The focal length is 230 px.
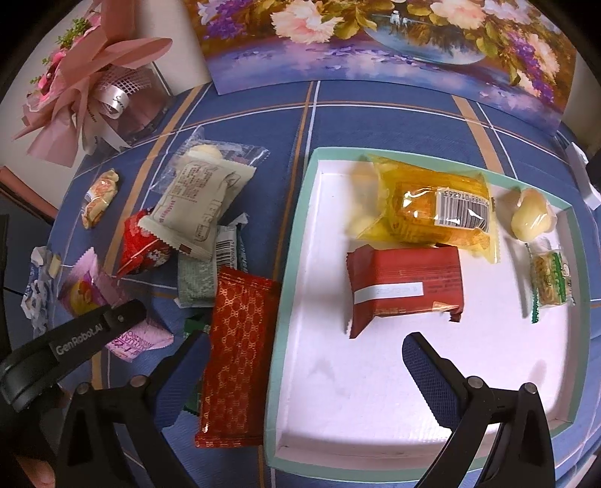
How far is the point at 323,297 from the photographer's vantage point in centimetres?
15.9

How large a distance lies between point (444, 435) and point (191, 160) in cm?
29.8

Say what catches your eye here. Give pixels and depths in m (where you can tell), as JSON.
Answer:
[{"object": "flower painting", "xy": [375, 41]}, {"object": "yellow packet", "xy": [431, 202], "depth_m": 0.124}, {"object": "pink bouquet", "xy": [94, 82]}, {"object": "dark red packet", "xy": [406, 285], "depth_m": 0.127}, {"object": "white tray", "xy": [338, 388], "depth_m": 0.138}, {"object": "long red bar", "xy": [235, 356], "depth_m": 0.128}]

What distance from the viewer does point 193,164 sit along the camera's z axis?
0.521 ft

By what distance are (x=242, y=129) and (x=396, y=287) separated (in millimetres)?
241

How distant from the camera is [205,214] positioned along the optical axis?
0.15 meters

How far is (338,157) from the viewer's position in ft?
0.55

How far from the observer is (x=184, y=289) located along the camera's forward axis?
154 millimetres

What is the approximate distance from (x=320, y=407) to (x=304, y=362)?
0.04 metres

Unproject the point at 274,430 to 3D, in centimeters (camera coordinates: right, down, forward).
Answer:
(-1.9, 10.4, 11.7)

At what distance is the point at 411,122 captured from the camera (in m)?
0.20

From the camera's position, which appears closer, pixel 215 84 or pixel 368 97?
pixel 368 97

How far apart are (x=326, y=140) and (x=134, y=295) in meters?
0.25

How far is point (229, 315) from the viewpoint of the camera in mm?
131

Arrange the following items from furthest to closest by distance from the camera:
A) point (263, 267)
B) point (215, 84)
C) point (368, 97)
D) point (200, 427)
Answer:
point (215, 84) → point (368, 97) → point (263, 267) → point (200, 427)

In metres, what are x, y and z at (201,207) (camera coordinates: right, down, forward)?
(-0.072, -0.040, 0.148)

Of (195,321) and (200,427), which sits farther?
(195,321)

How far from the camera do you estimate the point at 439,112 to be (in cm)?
20.1
